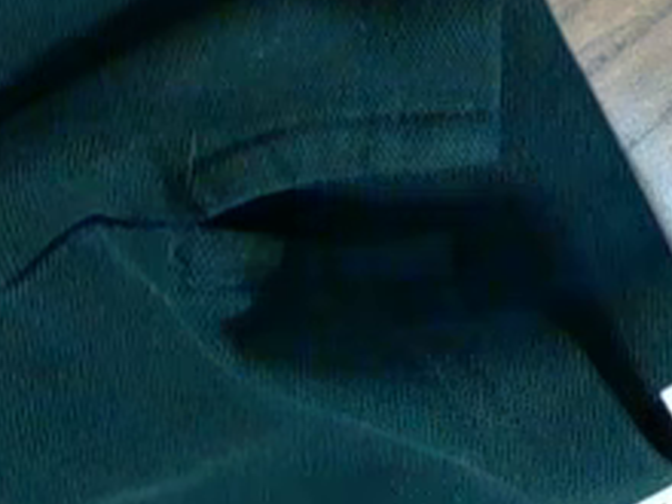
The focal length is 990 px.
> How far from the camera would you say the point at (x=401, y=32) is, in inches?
about 5.9 in
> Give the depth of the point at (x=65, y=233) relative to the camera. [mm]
about 169 mm
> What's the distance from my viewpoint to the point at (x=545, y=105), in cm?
about 15.8 cm
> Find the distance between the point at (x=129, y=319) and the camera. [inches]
about 6.8 in
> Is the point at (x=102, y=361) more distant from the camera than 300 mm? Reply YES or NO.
NO
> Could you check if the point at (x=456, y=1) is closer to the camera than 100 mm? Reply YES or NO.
NO
